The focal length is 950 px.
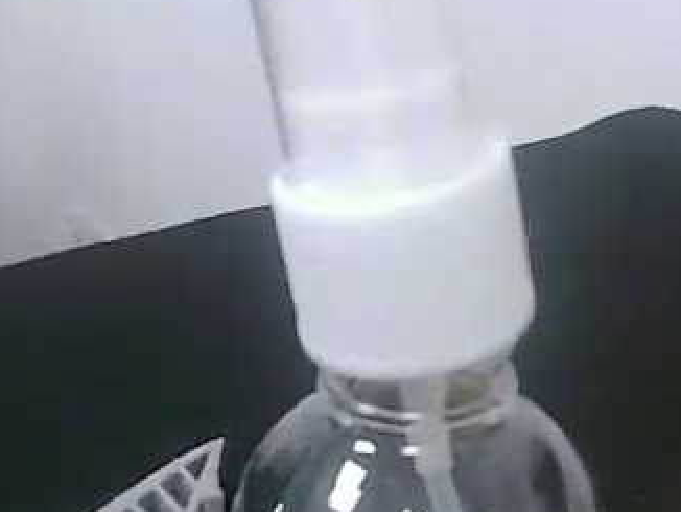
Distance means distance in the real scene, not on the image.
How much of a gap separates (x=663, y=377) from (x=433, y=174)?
10.01 inches

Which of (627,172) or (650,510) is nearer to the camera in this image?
(650,510)

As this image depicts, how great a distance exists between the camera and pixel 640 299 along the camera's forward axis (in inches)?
15.23

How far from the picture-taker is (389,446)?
0.365 feet

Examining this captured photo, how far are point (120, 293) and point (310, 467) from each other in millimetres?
287

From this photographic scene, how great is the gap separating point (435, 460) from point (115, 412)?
0.696 feet

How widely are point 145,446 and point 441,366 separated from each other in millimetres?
197

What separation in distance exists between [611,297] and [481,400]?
0.29 m

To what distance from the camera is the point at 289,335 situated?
1.166 ft

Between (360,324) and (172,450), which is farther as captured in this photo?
(172,450)

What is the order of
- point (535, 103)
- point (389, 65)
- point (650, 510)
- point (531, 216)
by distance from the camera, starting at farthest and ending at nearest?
1. point (535, 103)
2. point (531, 216)
3. point (650, 510)
4. point (389, 65)

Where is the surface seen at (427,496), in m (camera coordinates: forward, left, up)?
(0.110, -0.010, -0.028)

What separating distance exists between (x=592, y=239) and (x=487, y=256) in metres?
0.36

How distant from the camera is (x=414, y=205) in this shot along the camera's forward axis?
10.0 centimetres

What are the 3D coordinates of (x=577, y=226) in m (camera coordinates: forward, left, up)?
(0.466, -0.116, 0.014)

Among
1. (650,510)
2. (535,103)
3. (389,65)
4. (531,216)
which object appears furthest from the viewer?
(535,103)

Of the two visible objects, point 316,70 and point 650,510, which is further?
point 650,510

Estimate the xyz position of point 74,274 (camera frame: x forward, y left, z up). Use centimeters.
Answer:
(40.7, 11.4, -0.8)

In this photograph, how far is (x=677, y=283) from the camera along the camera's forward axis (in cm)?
40.3

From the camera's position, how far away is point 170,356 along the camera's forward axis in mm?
339

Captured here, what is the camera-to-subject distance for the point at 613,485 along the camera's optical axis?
0.882ft

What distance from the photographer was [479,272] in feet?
0.34

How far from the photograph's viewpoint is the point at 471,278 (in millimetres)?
105
